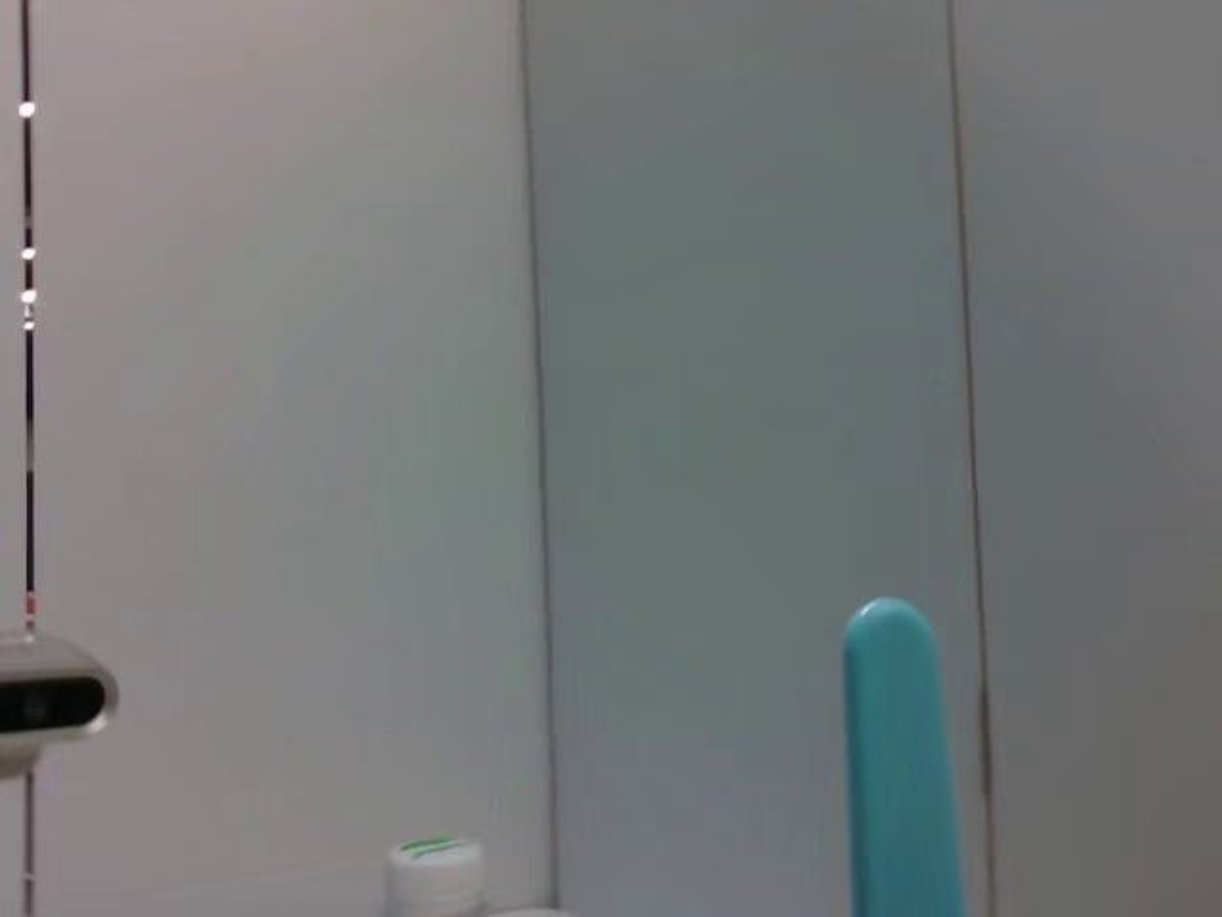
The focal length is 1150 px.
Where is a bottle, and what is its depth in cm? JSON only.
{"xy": [434, 877], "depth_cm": 36.2}
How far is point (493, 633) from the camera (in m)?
0.873
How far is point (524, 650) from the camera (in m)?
0.882
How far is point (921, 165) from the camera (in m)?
0.576
